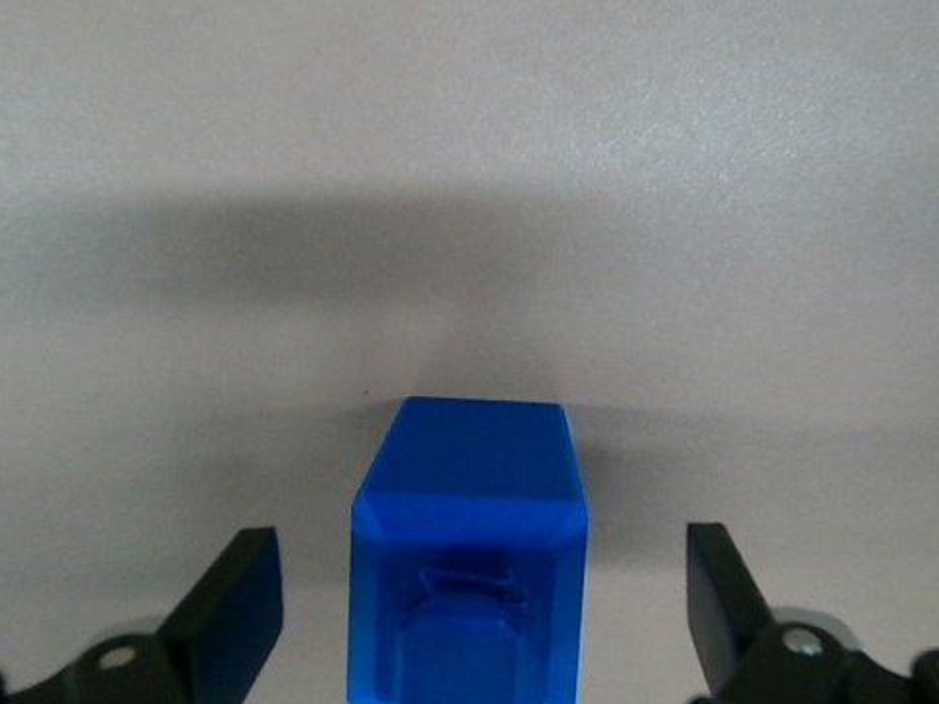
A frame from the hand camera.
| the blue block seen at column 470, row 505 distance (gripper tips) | 1 centimetre |
